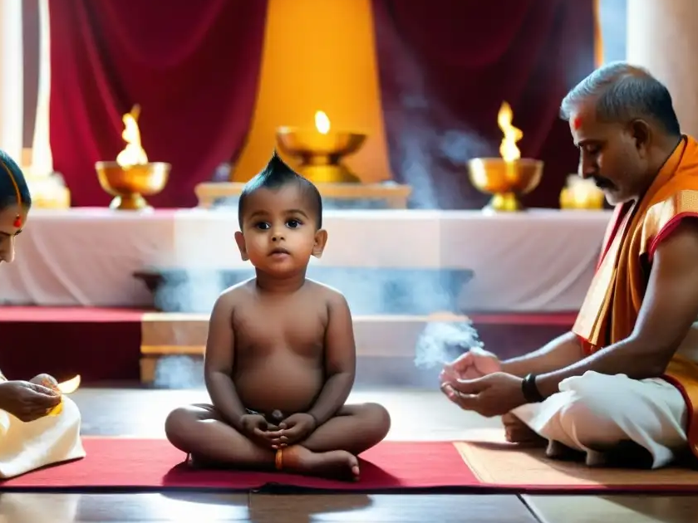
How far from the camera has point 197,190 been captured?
5741 mm

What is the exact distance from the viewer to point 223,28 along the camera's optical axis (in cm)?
692

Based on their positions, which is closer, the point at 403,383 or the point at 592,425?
the point at 592,425

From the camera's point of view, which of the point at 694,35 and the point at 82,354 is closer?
the point at 82,354

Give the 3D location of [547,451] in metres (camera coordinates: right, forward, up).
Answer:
(0.51, 2.90, -0.49)

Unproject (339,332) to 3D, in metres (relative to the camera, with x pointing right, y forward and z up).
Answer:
(-0.02, 2.75, -0.18)

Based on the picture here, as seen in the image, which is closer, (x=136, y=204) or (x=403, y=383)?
(x=403, y=383)

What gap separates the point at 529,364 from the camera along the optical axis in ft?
10.4

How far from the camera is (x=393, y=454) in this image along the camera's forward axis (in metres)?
2.89

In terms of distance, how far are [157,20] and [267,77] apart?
3.13 feet

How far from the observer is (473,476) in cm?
260

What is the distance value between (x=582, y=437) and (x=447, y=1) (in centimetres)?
468

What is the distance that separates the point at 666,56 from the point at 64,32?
358 centimetres

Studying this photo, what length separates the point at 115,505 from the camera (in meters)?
2.29

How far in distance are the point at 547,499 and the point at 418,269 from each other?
247 cm

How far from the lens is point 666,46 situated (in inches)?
239

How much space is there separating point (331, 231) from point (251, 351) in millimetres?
2142

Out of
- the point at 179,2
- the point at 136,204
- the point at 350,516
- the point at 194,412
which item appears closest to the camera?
the point at 350,516

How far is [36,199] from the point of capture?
240 inches

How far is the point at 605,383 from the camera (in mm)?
2691

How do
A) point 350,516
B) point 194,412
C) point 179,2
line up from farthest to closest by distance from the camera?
point 179,2
point 194,412
point 350,516

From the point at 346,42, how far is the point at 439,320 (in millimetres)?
3496

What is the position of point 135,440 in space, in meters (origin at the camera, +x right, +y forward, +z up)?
(-0.59, 3.05, -0.49)
